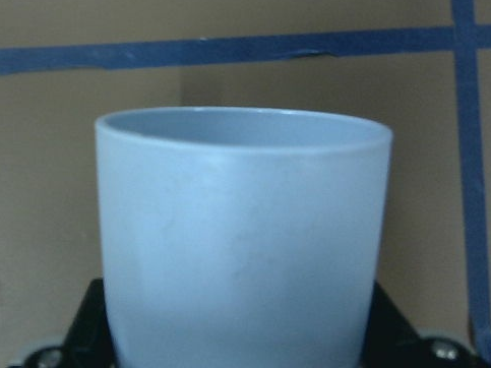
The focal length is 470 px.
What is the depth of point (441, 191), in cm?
19.1
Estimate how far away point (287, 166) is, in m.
0.119
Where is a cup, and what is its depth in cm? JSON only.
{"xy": [240, 212], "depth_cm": 12.0}
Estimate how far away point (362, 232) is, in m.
0.150
